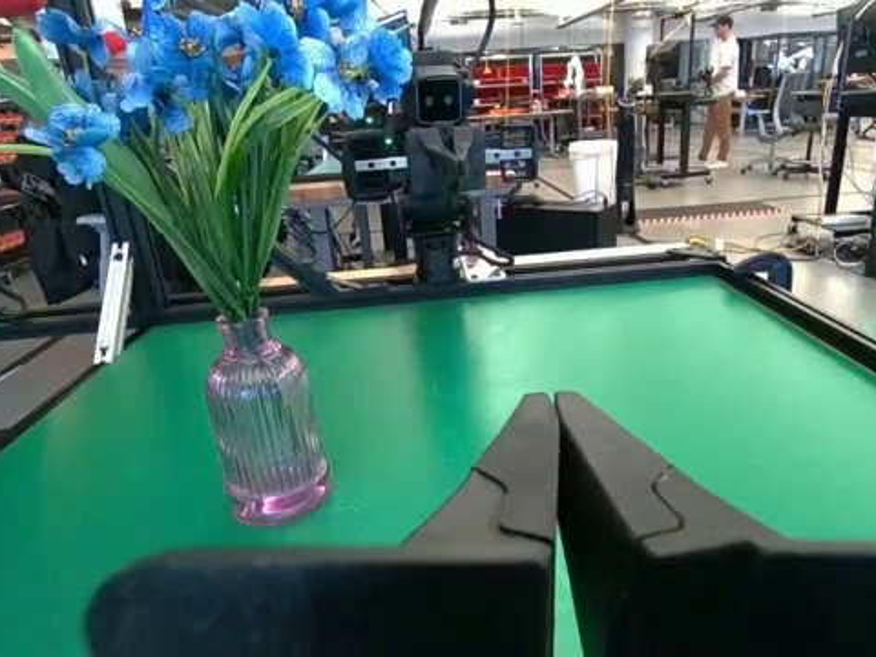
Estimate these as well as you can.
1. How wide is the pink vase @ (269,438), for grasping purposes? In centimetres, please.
6 cm.
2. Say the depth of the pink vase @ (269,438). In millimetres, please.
349 mm.
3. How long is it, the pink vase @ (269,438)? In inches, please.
5 in.
